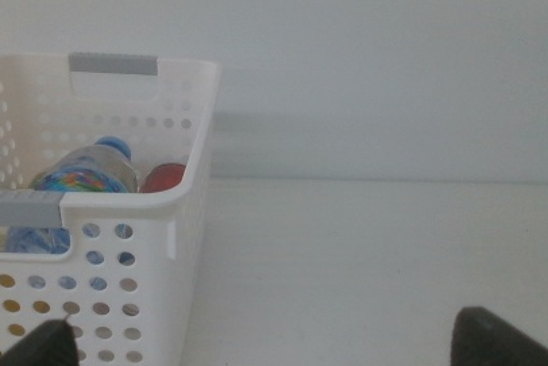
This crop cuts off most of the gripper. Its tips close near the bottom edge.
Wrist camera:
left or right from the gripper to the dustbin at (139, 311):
Left
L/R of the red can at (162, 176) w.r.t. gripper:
Left
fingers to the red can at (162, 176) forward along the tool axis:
38.7 centimetres
